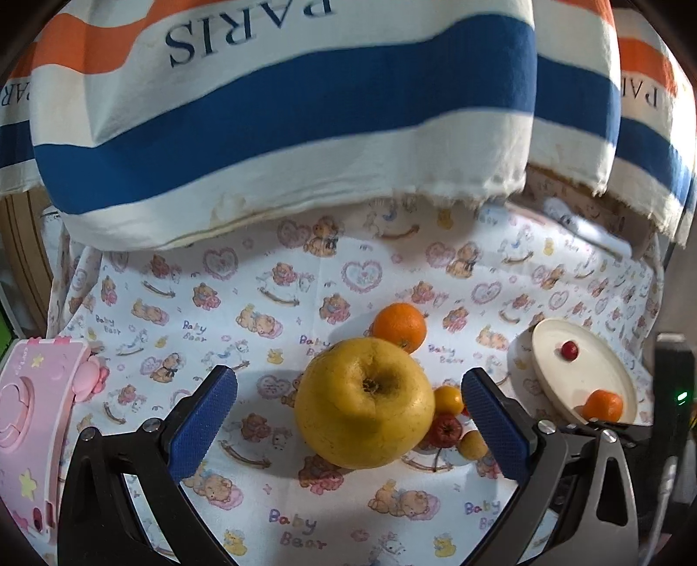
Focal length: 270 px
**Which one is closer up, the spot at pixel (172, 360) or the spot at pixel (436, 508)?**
The spot at pixel (436, 508)

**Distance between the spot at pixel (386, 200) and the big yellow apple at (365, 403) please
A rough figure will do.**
160 millimeters

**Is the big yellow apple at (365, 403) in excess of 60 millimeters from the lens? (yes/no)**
Yes

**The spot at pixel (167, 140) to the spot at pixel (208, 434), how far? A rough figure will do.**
186 millimeters

